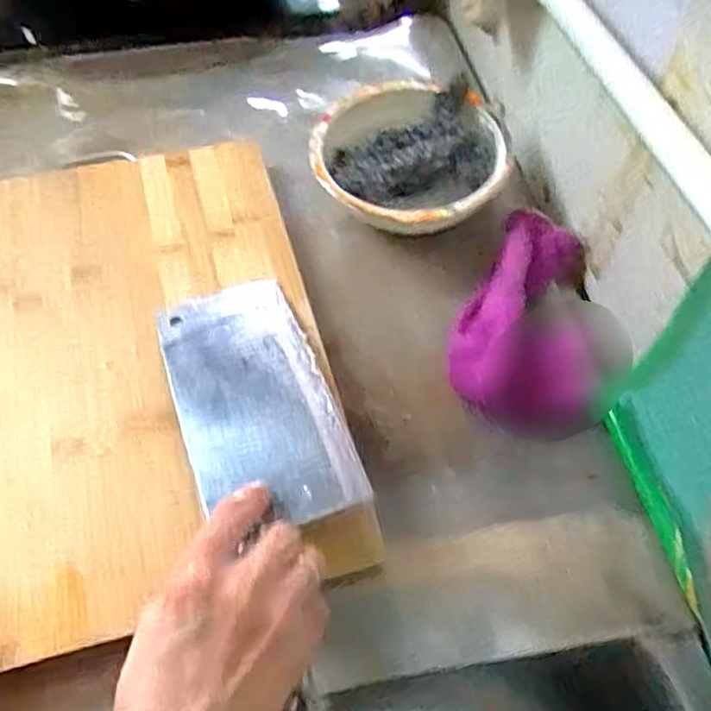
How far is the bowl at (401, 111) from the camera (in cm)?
55.0
